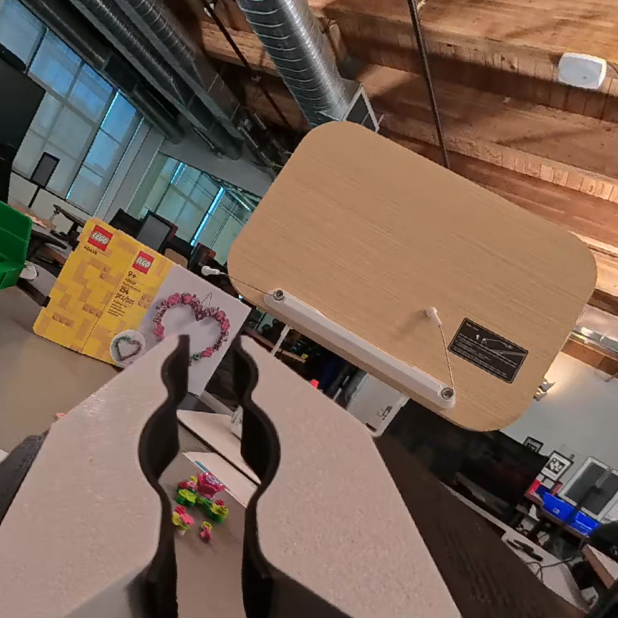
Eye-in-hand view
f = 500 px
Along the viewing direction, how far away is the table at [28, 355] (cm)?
Approximately 42.8 centimeters.

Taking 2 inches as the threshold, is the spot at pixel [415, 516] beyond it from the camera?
yes

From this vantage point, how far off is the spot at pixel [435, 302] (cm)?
The spot at pixel [435, 302] sits about 56.1 centimeters away.

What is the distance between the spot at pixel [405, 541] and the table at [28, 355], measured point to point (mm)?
Somewhere around 450 millimeters.

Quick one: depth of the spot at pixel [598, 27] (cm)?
353.8 centimeters from the camera.

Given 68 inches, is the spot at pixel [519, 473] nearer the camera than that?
no

